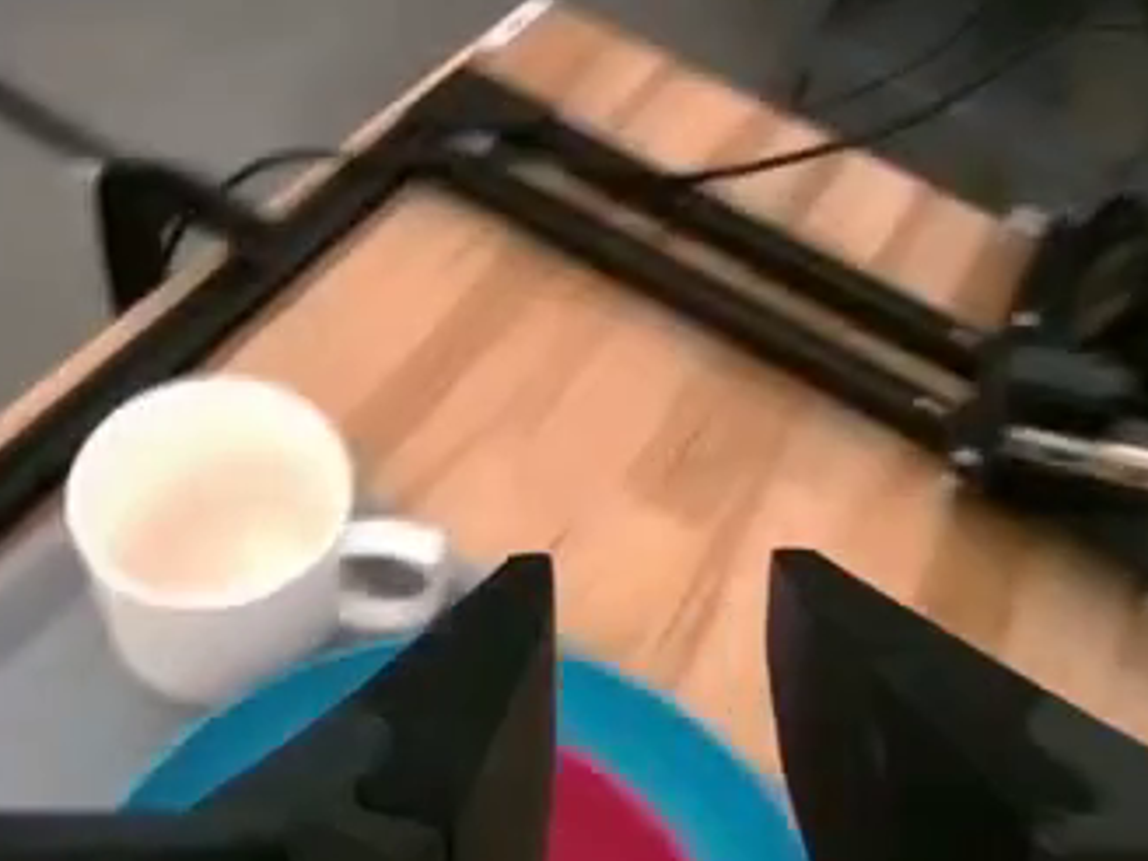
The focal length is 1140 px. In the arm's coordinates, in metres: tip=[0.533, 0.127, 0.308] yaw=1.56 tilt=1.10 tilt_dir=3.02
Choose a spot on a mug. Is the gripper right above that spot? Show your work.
Mug: at (222, 533)
Spot straight below the gripper: below the image
Offset right in the image ≈ -0.079 m
Offset up in the image ≈ 0.145 m
Image right, in the arm's axes = (cos(yaw), sin(yaw)) = (cos(1.56), sin(1.56)) = (0.011, 1.000)
Image up, in the arm's axes = (-sin(yaw), cos(yaw)) = (-1.000, 0.011)
Move = offset right * image right + offset up * image up = -0.079 * (0.011, 1.000) + 0.145 * (-1.000, 0.011) = (-0.146, -0.077) m
Goal = tip + move = (0.533, 0.127) + (-0.146, -0.077) = (0.387, 0.050) m
Distance to move = sqrt((-0.146)^2 + (-0.077)^2) = 0.165 m
Lined up (within 0.02 m)? 0.165 >= 0.02, so no
